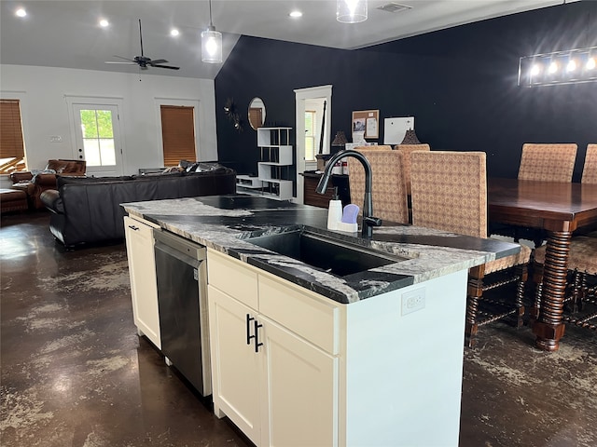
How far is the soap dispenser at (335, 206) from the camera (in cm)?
180.1
